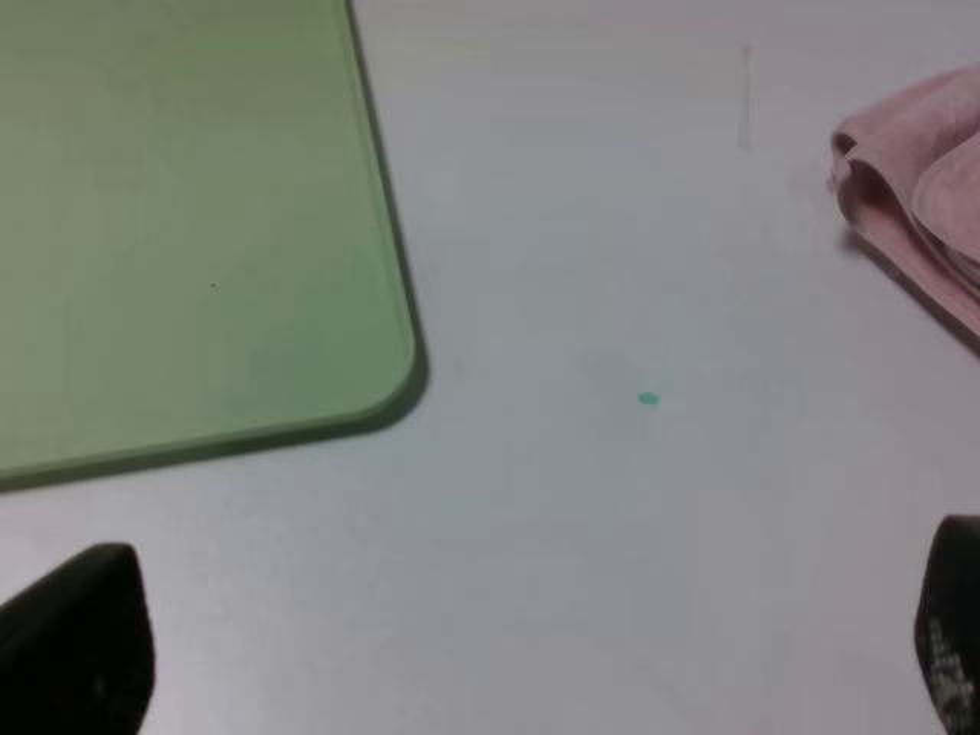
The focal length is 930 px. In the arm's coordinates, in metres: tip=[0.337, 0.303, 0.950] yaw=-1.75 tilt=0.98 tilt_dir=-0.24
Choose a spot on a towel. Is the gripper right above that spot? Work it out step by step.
Towel: at (919, 201)
Going straight down, the gripper lands: below the picture
Offset right in the picture ≈ 0.205 m
Offset up in the picture ≈ 0.249 m
Picture right, in the arm's axes = (cos(yaw), sin(yaw)) = (cos(-1.75), sin(-1.75)) = (-0.178, -0.984)
Picture up, in the arm's axes = (-sin(yaw), cos(yaw)) = (0.984, -0.178)
Move = offset right × picture right + offset up × picture up = 0.205 × (-0.178, -0.984) + 0.249 × (0.984, -0.178) = (0.209, -0.246) m
Target = tip + move = (0.337, 0.303) + (0.209, -0.246) = (0.546, 0.057) m
Length of the move = √(0.209² + (-0.246)²) = 0.323 m
Lined up (within 0.02 m)? 0.323 ≥ 0.02, so no
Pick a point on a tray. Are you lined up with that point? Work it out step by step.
Tray: at (186, 230)
Going straight down, the gripper lands: below the picture
Offset right in the picture ≈ -0.129 m
Offset up in the picture ≈ 0.259 m
Picture right, in the arm's axes = (cos(yaw), sin(yaw)) = (cos(-1.75), sin(-1.75)) = (-0.178, -0.984)
Picture up, in the arm's axes = (-sin(yaw), cos(yaw)) = (0.984, -0.178)
Move = offset right × picture right + offset up × picture up = -0.129 × (-0.178, -0.984) + 0.259 × (0.984, -0.178) = (0.278, 0.081) m
Target = tip + move = (0.337, 0.303) + (0.278, 0.081) = (0.615, 0.384) m
Length of the move = √(0.278² + 0.081²) = 0.290 m
Lined up (within 0.02 m)? 0.290 ≥ 0.02, so no
